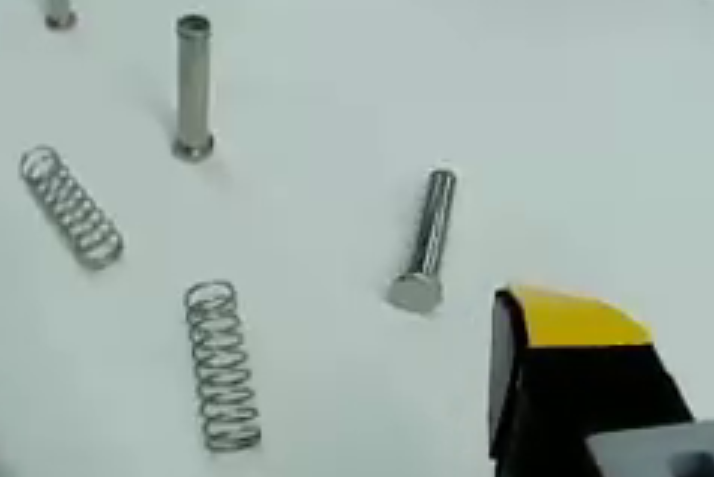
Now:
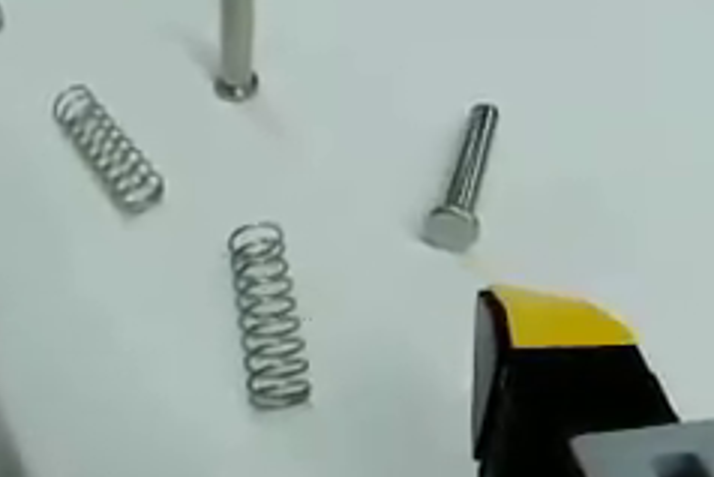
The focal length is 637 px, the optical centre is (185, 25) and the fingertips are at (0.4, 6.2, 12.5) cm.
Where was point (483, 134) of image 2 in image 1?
[443, 201]
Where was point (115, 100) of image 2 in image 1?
[78, 160]
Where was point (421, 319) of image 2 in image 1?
[390, 374]
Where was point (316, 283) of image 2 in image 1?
[267, 338]
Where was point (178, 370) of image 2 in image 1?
[137, 418]
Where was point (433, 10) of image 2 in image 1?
[392, 71]
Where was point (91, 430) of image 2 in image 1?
[57, 469]
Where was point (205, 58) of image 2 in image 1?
[165, 118]
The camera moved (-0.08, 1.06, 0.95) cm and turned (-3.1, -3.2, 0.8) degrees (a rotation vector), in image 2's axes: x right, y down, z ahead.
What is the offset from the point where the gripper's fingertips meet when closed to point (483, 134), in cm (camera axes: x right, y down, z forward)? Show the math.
Match in image 1: (443, 201)
Lens distortion: too large to triangulate
Depth by eye ≈ 19.6 cm
Right of the camera ≈ 10.0 cm
Down from the camera ≈ 3.7 cm
From the fingertips = (right, down, depth) - fingertips = (10.0, 3.7, 19.6) - (0.4, 6.2, 12.5) = (9.6, -2.5, 7.1) cm
Between the fingers? no
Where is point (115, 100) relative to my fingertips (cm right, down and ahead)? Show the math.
Match in image 1: (78, 160)
Lens distortion: too large to triangulate
Depth by eye ≈ 23.6 cm
Right of the camera = (x - centre x) · depth / focal length = (115 - 185) · 23.6 / 637 = -2.6 cm
Down from the camera = (y - centre y) · depth / focal length = (100 - 25) · 23.6 / 637 = 2.8 cm
From the fingertips = (right, down, depth) - fingertips = (-2.6, 2.8, 23.6) - (0.4, 6.2, 12.5) = (-3.0, -3.4, 11.1) cm
Between the fingers? no
